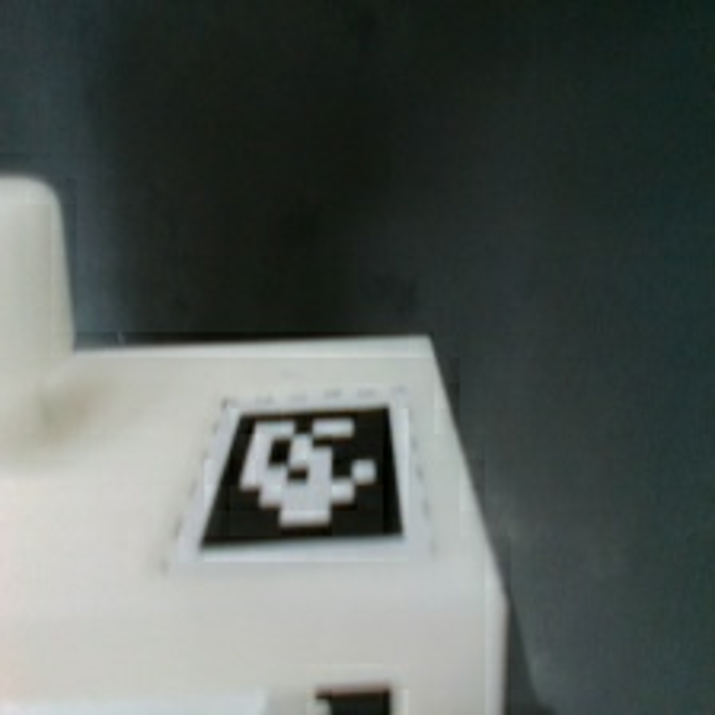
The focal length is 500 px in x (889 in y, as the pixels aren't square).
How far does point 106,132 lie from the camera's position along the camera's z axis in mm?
126

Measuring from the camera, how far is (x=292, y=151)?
127 millimetres

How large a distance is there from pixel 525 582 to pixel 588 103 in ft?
0.247

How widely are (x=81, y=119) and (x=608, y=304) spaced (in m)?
0.136

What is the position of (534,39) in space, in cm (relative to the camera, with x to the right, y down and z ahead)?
(4.1, -4.2, 12.2)

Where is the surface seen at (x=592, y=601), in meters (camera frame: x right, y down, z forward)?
(0.066, 0.041, 0.146)

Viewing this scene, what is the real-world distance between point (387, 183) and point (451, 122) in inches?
0.70

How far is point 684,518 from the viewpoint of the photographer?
0.142 meters

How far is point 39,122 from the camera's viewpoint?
0.413 ft

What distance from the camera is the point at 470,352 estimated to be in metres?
0.135

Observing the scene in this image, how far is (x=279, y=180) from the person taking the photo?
12.8 centimetres

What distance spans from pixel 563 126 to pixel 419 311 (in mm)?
43

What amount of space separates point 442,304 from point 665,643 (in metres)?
0.089

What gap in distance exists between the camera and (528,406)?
13.7cm

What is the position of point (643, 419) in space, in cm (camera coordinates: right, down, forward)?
(7.6, 1.0, 13.7)

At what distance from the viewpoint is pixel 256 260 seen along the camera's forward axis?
0.131 m

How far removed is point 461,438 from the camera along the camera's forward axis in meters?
0.139

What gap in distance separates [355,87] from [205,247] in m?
0.045
